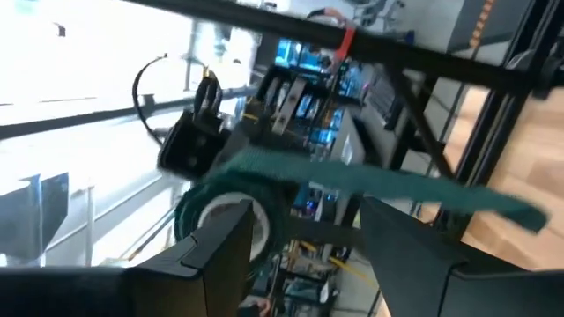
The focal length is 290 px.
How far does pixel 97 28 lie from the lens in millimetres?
2490

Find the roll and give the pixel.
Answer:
(224, 211)

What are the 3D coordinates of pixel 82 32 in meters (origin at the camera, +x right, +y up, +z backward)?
(-1.686, 1.079, -2.354)

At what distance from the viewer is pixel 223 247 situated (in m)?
0.067

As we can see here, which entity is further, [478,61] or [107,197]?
[107,197]

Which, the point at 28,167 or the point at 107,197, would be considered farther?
the point at 107,197

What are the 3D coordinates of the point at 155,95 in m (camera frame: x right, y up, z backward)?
(-1.038, 0.530, -2.289)

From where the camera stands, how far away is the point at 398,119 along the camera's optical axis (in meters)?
0.884

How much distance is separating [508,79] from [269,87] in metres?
0.444

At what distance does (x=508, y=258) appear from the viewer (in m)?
0.430

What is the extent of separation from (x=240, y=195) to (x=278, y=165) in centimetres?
2.1

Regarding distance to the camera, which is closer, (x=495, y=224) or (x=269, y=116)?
(x=269, y=116)

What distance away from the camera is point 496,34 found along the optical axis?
2006mm

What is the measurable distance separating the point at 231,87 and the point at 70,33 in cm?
253.4

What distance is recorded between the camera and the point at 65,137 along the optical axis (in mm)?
1482

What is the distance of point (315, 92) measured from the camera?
0.775 feet

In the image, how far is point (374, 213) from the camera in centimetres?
9.7

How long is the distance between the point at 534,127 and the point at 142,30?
11.574 feet
